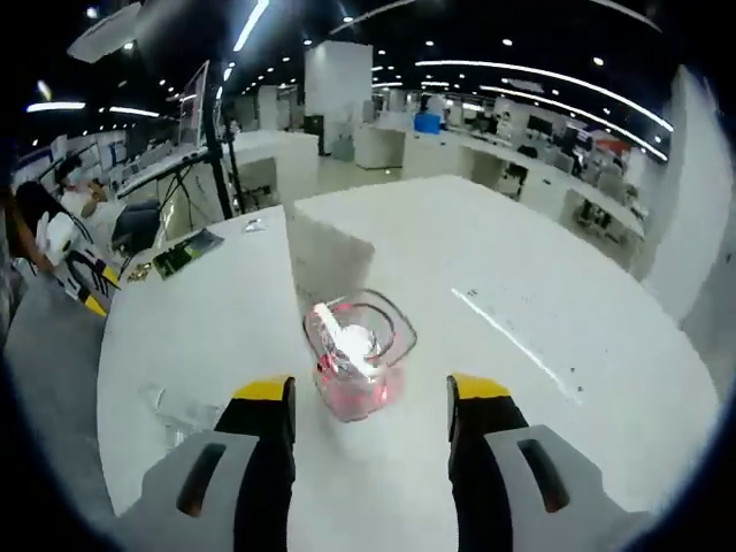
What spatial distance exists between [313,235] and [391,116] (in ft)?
11.803

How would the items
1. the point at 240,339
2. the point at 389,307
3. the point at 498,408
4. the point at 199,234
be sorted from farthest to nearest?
the point at 199,234
the point at 389,307
the point at 240,339
the point at 498,408

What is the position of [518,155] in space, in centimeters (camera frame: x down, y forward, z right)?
(-134.7, 221.7, 171.5)

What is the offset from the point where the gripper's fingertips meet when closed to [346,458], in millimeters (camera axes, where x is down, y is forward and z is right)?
(112, 43, -32)

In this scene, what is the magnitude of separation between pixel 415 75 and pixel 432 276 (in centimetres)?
587.6

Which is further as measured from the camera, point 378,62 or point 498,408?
point 378,62

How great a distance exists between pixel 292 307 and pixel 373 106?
388.8cm

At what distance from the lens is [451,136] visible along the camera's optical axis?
2630mm

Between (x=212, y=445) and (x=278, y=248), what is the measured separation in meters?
0.409

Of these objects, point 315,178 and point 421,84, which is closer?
point 315,178

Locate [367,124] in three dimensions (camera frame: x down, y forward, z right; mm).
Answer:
(-2164, 3125, -44)

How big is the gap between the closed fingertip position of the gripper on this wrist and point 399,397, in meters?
0.121

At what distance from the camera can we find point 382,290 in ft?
1.138

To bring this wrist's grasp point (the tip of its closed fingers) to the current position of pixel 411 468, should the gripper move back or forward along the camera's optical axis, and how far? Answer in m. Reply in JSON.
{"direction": "forward", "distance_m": 0.036}

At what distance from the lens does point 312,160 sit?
1.888m

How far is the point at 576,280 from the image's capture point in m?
0.392

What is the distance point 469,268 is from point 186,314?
0.463 metres

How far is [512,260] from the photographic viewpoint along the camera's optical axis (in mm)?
431

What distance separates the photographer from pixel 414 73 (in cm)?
407.5

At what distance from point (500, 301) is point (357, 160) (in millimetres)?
3809

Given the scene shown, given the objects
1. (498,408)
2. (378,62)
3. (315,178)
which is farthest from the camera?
(378,62)

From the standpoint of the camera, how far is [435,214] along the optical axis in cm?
57.0

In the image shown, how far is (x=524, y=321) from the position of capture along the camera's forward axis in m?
0.305

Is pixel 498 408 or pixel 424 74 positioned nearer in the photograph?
pixel 498 408

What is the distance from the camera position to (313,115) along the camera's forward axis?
3888 millimetres

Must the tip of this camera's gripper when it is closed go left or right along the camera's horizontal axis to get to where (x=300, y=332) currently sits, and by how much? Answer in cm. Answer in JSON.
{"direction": "left", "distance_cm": 9.5}

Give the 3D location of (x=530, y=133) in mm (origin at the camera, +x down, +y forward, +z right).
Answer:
(-2945, 3745, 3426)
